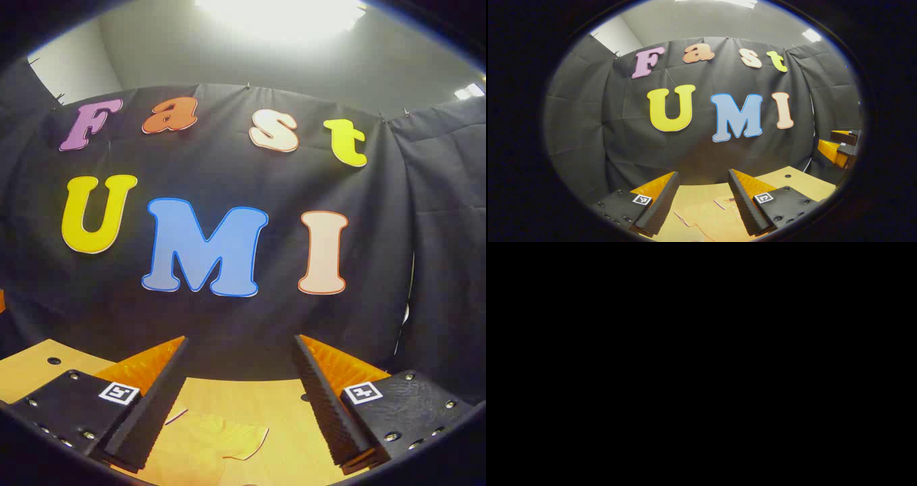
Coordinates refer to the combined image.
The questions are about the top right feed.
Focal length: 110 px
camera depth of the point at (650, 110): 67.5 cm
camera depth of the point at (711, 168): 67.8 cm
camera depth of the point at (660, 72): 69.5 cm
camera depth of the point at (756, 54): 71.0 cm
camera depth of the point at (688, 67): 69.8 cm
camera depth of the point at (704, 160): 67.8 cm
